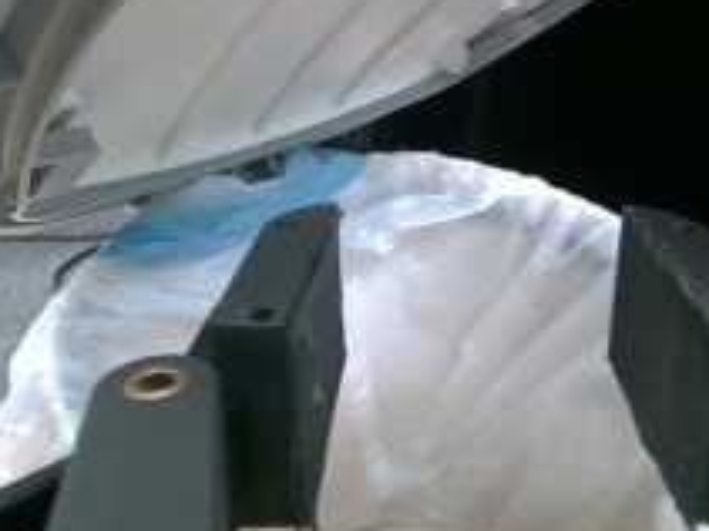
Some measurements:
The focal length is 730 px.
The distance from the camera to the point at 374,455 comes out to 28.9 cm.
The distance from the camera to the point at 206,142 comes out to 20.9 cm.
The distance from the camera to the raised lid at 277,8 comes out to 15.5 cm.
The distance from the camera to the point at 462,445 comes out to 28.9 cm.
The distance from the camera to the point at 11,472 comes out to 17.5 cm.
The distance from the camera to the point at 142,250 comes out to 21.0 cm.
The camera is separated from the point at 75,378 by 17.1 cm.
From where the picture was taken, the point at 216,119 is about 19.8 cm away.
